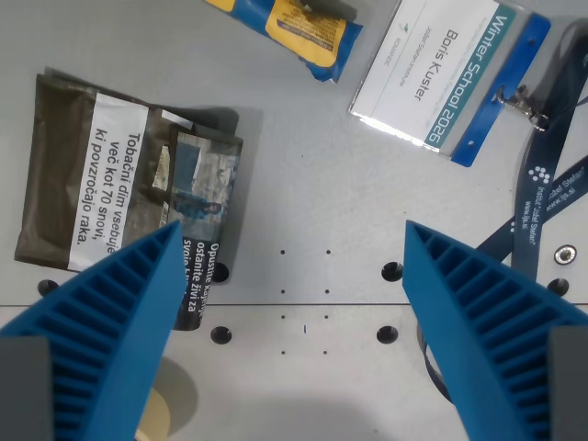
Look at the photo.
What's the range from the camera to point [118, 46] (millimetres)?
Its depth is about 373 mm.
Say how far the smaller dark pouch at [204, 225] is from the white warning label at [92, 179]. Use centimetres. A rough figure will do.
The distance is about 9 cm.
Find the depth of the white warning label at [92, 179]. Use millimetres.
It's 409 mm away.
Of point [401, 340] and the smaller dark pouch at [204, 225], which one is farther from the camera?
Point [401, 340], by depth.
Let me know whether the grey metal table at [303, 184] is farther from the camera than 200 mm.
yes
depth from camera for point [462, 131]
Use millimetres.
About 398 mm from the camera.
